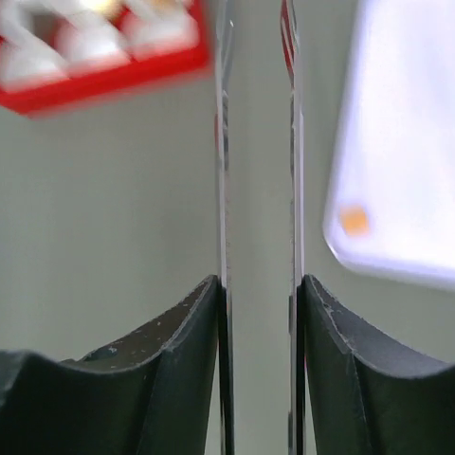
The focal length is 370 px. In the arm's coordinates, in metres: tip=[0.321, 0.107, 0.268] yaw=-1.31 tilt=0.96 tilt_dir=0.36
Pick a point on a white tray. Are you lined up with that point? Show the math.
White tray: at (454, 156)
Going straight down, the gripper lands at: (296, 268)
Offset right in the picture ~ 0.165 m
Offset up in the picture ~ 0.116 m
Picture right, in the arm's axes = (cos(yaw), sin(yaw)) = (cos(-1.31), sin(-1.31)) = (0.258, -0.966)
Picture up, in the arm's axes = (-sin(yaw), cos(yaw)) = (0.966, 0.258)
Move = offset right * picture right + offset up * picture up = 0.165 * (0.258, -0.966) + 0.116 * (0.966, 0.258) = (0.155, -0.129) m
Target = tip + move = (0.321, 0.107) + (0.155, -0.129) = (0.476, -0.022) m
Distance to move = sqrt(0.155**2 + (-0.129)**2) = 0.202 m
Lined up (within 0.02 m)? 0.202 >= 0.02, so no
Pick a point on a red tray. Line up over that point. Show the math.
Red tray: at (39, 100)
Going straight down, the gripper lands at: (296, 268)
Offset right in the picture ~ -0.288 m
Offset up in the picture ~ 0.189 m
Picture right, in the arm's axes = (cos(yaw), sin(yaw)) = (cos(-1.31), sin(-1.31)) = (0.258, -0.966)
Picture up, in the arm's axes = (-sin(yaw), cos(yaw)) = (0.966, 0.258)
Move = offset right * picture right + offset up * picture up = -0.288 * (0.258, -0.966) + 0.189 * (0.966, 0.258) = (0.108, 0.327) m
Target = tip + move = (0.321, 0.107) + (0.108, 0.327) = (0.429, 0.434) m
Distance to move = sqrt(0.108**2 + 0.327**2) = 0.344 m
Lined up before the move (within 0.02 m)? 0.344 >= 0.02, so no
